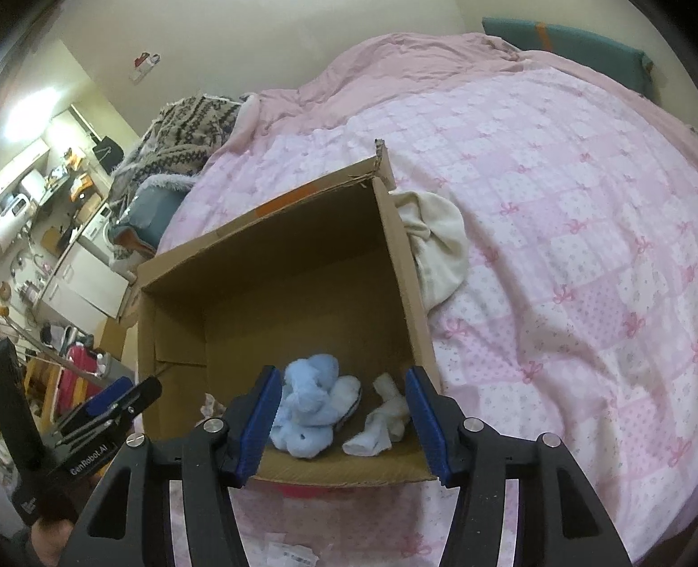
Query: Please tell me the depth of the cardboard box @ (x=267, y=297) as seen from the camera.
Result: 30.4 centimetres
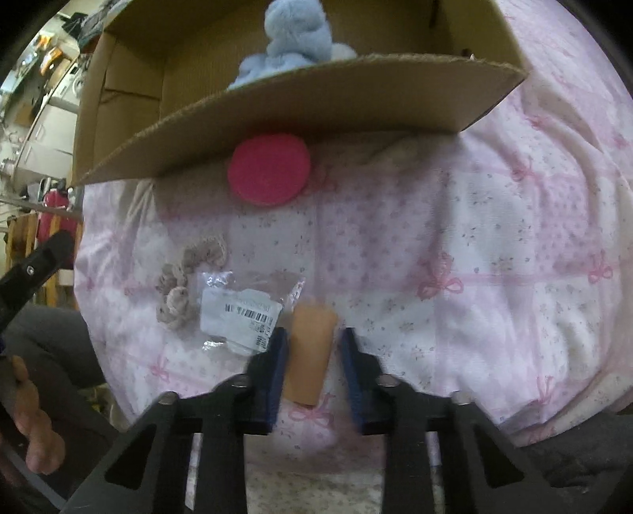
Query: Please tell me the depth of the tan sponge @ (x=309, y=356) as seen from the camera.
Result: 11.6 centimetres
